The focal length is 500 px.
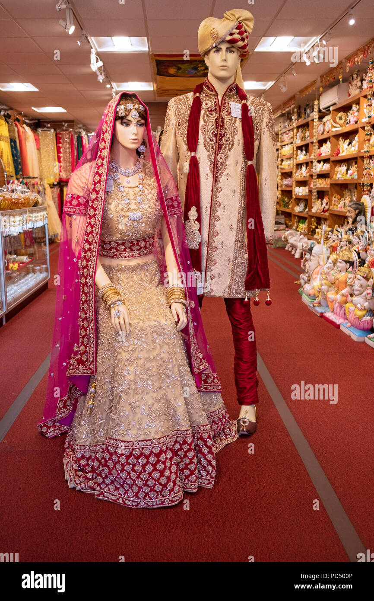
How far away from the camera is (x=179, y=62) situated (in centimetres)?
683

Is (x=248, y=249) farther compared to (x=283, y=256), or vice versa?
(x=283, y=256)

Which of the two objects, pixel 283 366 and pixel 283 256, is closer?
pixel 283 366

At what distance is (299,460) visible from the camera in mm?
2156

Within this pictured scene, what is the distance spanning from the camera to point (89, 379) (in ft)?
6.64

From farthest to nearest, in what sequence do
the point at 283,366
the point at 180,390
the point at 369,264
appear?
the point at 369,264, the point at 283,366, the point at 180,390

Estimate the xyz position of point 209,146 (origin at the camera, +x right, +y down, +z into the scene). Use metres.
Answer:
(0.10, -0.70, 2.25)

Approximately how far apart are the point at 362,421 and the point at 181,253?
126 centimetres

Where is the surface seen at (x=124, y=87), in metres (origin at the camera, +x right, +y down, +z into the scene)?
(-1.10, -3.74, 8.77)

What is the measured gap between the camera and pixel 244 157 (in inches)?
89.8

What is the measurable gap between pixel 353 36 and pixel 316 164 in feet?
10.1

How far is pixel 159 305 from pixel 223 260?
1.54ft

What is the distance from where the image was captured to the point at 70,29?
483 cm

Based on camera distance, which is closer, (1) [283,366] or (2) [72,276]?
(2) [72,276]

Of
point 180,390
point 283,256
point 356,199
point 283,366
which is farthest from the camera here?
point 283,256

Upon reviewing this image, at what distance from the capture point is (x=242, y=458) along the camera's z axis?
218 centimetres

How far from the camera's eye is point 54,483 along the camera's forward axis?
2012 mm

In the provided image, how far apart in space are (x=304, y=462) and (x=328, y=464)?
0.10m

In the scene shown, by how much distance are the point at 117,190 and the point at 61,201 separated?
10965 mm

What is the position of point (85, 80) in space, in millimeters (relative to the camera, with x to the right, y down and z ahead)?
(-1572, -3401, 7691)

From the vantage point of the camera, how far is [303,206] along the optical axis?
33.2 ft

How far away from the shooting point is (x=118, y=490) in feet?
6.20

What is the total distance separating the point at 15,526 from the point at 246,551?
31.8 inches
